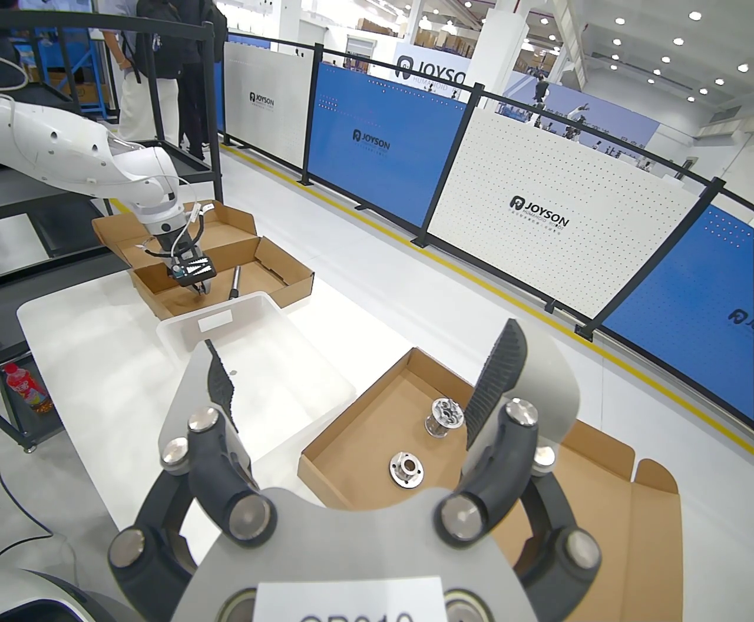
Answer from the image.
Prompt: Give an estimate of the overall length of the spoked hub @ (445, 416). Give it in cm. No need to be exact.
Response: Roughly 7 centimetres.

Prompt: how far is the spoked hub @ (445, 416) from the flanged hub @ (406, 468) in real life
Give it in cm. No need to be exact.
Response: Roughly 11 centimetres.

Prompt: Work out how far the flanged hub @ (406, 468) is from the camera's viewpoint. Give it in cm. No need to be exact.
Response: Roughly 46 centimetres.

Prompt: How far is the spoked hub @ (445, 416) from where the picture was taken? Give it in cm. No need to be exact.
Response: Roughly 49 centimetres.

